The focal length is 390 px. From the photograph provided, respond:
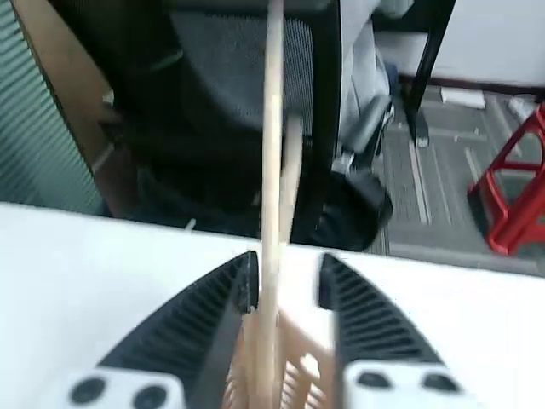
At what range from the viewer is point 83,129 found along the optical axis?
103.6 centimetres

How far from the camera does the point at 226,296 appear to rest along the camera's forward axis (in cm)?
10.7

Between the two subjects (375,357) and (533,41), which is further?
(533,41)

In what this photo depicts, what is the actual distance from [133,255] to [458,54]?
81.20 inches

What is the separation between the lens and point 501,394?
0.967ft

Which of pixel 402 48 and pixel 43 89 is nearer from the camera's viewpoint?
pixel 43 89

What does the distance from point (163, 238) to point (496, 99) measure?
82.95 inches

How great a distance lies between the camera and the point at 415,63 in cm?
193.4

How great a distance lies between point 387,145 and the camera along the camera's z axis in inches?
67.02

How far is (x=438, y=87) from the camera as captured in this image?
2039 millimetres

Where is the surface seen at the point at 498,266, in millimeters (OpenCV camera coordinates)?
(761, 220, 1279)

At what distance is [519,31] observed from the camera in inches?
71.09

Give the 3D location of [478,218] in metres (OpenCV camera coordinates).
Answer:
(0.771, 0.070, 1.423)

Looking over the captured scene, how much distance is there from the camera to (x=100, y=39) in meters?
0.555

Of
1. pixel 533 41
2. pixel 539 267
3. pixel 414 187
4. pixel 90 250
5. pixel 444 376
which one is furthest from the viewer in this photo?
pixel 533 41

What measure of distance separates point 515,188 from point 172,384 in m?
1.741

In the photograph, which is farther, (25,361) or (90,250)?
(90,250)

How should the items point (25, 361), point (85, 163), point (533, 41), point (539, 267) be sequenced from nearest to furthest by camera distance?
point (25, 361) → point (85, 163) → point (539, 267) → point (533, 41)

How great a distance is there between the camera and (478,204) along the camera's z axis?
1.472m

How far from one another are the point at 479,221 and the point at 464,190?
0.158 m

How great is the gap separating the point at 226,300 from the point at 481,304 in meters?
0.321

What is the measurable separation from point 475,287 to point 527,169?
1.295 metres

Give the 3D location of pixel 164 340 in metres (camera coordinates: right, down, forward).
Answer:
(-0.024, 0.032, 0.089)
